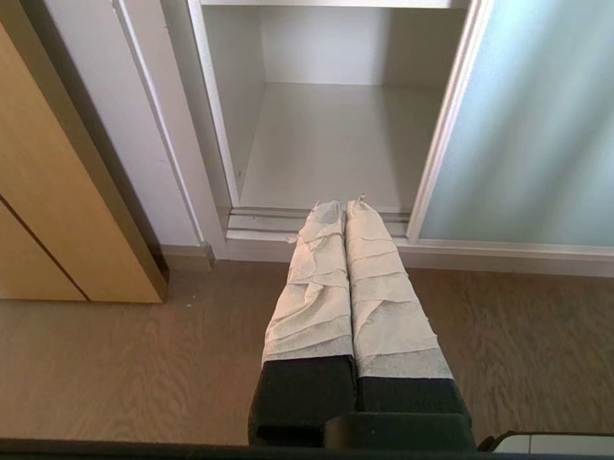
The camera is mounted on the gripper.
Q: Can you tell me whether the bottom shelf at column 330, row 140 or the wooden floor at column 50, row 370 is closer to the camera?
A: wooden floor
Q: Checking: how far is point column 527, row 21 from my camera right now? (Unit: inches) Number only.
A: 19.9
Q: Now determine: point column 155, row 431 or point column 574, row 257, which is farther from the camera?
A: point column 574, row 257
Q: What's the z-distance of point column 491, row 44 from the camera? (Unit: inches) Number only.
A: 20.8
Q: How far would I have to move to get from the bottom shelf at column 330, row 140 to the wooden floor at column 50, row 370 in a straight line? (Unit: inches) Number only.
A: 30.3
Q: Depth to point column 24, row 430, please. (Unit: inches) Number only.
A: 27.0
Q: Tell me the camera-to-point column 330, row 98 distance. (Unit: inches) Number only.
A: 45.2
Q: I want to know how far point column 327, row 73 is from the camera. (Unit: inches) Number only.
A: 46.2
